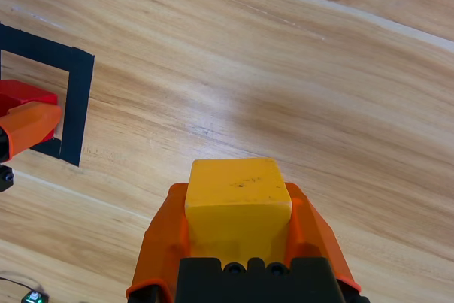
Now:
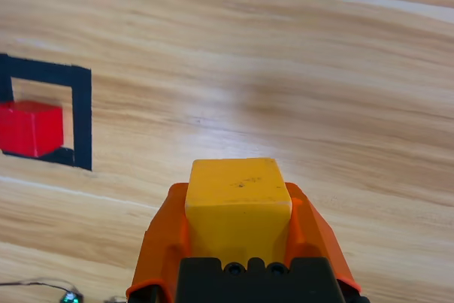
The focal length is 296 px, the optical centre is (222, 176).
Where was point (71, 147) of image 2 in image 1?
[60, 138]
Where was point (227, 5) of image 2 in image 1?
[258, 11]
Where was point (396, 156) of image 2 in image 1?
[410, 203]
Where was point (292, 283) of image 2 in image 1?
on the gripper
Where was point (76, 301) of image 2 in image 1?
[40, 302]
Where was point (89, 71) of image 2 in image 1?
[92, 57]
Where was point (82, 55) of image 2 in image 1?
[86, 38]
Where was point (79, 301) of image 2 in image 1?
[43, 302]
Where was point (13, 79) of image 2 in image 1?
[2, 52]
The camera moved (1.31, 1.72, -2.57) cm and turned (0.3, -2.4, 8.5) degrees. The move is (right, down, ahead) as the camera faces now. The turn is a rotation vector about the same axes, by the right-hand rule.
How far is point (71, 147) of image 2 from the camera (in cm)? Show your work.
Match in image 1: (60, 138)
Lens distortion: small
Without the rotation = (60, 138) rotated by (-0.3, 2.4, -8.5) degrees = (72, 163)
Shift in y = 163 - 147 = 16 px
Pixels from centre = 163 - 176 = -13 px
Depth = (focal length * move down - pixels from centre * move ahead) / shift = (296 * 1.72 - (-13) * (-2.57)) / 16 = (509.12 - 33.41) / 16 = 475.71 / 16 = 29.7 cm
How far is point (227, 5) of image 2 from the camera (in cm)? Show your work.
Match in image 1: (258, 11)
Lens distortion: small
Without the rotation = (258, 11) rotated by (-0.3, 2.4, -8.5) degrees = (246, 8)
Shift in x = 246 - 227 = 19 px
Pixels from centre = 246 - 222 = 24 px
Depth = (focal length * move right - pixels from centre * move ahead) / shift = (296 * 1.31 - 24 * (-2.57)) / 19 = (387.76 - (-61.68)) / 19 = 449.44 / 19 = 23.7 cm
